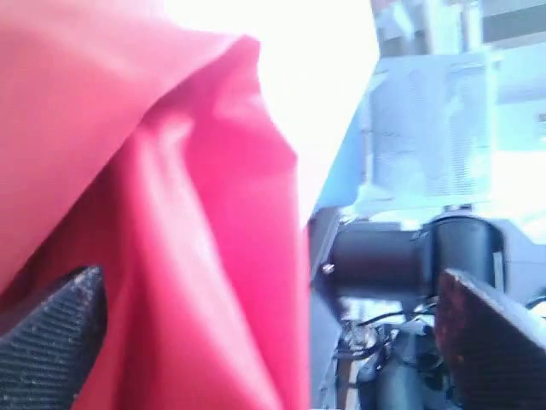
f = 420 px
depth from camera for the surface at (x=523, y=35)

2.18 m

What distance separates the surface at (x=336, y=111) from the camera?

0.53 m

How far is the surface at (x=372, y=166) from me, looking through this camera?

1.46 m

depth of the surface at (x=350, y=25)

0.59 m

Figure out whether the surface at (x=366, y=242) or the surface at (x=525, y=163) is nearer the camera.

the surface at (x=366, y=242)

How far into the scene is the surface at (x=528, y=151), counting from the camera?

2.18 m

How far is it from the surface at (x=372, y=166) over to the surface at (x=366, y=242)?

1.07 m

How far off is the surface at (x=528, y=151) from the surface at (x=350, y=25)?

1.99 m

